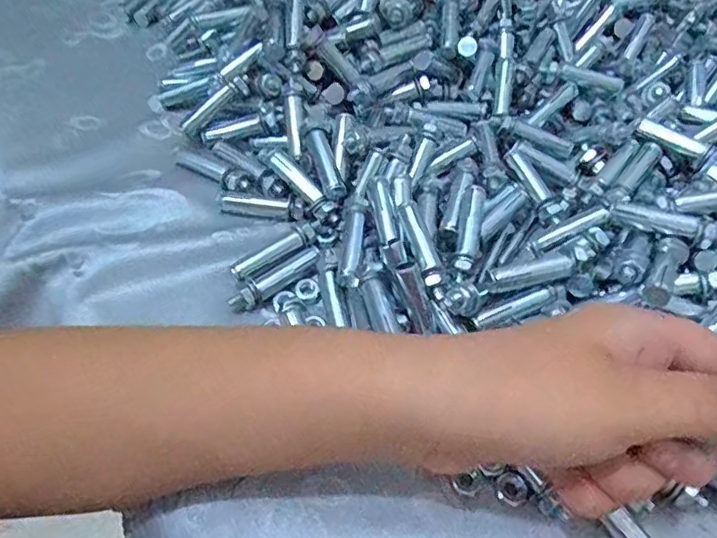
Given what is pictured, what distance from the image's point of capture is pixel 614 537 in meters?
0.239

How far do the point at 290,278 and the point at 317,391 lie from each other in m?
0.109

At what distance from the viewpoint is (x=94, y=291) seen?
0.953 ft

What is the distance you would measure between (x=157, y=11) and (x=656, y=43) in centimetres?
36.8

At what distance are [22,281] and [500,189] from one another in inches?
10.51

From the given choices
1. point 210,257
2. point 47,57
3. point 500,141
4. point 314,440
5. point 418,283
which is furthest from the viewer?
point 47,57

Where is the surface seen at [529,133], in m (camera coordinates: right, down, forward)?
(0.106, -0.084, 0.354)

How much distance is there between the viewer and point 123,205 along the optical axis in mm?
326

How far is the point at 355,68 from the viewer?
349mm

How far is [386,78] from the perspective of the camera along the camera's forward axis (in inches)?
13.82

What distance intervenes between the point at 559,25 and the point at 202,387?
357 mm

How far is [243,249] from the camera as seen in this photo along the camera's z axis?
308mm

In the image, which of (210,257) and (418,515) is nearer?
(418,515)

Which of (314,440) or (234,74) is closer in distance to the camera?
(314,440)

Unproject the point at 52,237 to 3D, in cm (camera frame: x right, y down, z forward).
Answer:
(-16.8, -1.7, 31.3)

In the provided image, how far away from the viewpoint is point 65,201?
33.4 cm

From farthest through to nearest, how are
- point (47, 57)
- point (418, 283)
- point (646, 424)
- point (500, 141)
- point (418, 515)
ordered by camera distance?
point (47, 57) → point (500, 141) → point (418, 283) → point (418, 515) → point (646, 424)

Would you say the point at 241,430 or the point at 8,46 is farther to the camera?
the point at 8,46

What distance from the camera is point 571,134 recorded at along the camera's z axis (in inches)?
14.65

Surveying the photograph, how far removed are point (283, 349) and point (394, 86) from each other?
0.213 m

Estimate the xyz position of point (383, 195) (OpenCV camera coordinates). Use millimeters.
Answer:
(14, -40, 307)

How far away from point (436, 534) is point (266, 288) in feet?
0.463

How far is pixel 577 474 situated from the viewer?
7.55 inches
